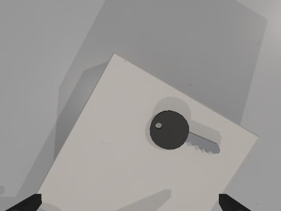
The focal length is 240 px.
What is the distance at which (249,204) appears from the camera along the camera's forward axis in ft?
0.638

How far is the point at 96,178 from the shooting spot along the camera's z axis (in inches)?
6.32

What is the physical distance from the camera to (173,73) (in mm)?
186

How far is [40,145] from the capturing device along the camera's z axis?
19.7 cm

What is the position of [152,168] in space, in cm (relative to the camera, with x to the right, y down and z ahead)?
(0.8, 4.1, 15.8)

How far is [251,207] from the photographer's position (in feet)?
0.639

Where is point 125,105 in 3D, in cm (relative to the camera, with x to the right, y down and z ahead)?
(-0.9, 0.0, 15.4)

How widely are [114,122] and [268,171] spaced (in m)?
0.129

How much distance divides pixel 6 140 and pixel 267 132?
0.678 ft

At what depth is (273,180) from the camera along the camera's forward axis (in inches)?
7.53

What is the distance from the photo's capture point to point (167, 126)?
0.495 feet

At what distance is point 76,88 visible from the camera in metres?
0.191

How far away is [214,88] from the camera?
0.609 feet

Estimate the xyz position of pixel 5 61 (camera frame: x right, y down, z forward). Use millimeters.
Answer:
(-105, -34, 191)
